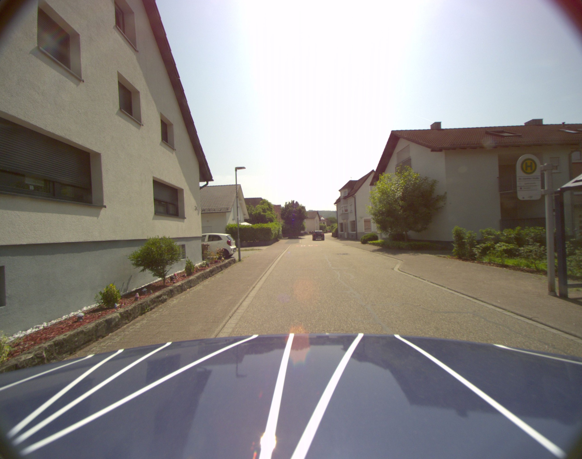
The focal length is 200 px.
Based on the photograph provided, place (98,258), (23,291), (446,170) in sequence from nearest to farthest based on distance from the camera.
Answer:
(23,291) → (98,258) → (446,170)

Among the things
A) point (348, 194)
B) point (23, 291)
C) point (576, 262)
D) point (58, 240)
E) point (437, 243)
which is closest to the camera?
point (23, 291)

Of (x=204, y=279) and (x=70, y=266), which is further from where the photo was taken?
(x=204, y=279)

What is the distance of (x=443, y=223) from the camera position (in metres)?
13.5

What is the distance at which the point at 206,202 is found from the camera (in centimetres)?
2530

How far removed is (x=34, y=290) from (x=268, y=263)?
25.4 feet

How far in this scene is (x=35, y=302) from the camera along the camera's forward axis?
11.2 ft

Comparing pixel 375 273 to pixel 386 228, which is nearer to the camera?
pixel 375 273

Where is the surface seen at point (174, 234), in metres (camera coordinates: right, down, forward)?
(-4.42, 0.09, 7.68)

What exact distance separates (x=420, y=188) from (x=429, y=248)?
416 cm

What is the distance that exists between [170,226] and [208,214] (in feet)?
58.3

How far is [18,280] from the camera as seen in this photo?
3.20 metres

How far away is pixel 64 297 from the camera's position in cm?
384

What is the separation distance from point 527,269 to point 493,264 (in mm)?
1118

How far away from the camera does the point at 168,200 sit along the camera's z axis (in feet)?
26.0

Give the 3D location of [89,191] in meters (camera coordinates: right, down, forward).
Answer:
(-4.54, -0.90, 4.58)

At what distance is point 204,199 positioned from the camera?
25982 mm

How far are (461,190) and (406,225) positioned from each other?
392 centimetres

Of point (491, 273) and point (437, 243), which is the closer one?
point (491, 273)

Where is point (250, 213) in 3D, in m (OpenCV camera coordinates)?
(-7.73, -3.30, 37.68)

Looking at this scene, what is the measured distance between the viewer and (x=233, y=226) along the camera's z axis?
24.3 metres

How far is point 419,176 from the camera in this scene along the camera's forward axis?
15.6m

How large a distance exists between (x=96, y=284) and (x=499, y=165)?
22581 mm
